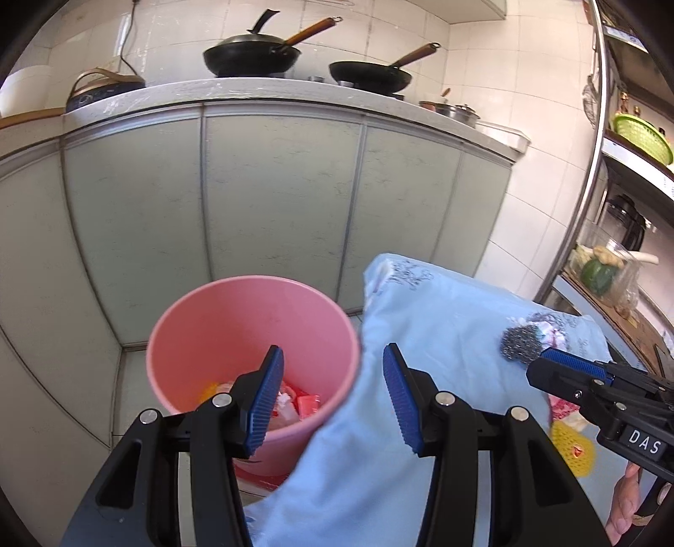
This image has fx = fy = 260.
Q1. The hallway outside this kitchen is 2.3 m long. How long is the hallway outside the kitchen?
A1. 2.3 m

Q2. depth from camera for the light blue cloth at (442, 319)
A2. Depth: 329 millimeters.

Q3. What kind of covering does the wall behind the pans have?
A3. White square or rectangular tiles

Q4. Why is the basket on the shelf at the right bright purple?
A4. The basket on the shelf is actually green, not purple.

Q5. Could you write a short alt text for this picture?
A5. Black gripper jaws in a kitchen, facing a pink bucket and a light blue cloth, with pans on the counter behind.

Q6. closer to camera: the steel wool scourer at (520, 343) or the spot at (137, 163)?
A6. I'd say the steel wool scourer at (520, 343).

